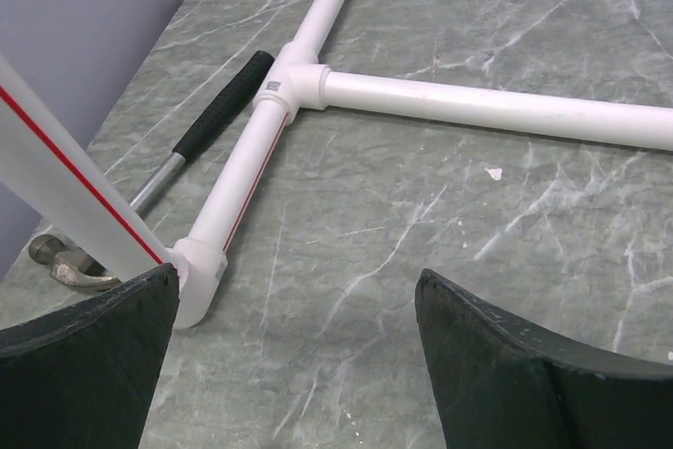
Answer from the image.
(1) Report fingertip-to-hammer range. In m, please. No need to be exact. Number only.
Solution: 0.18
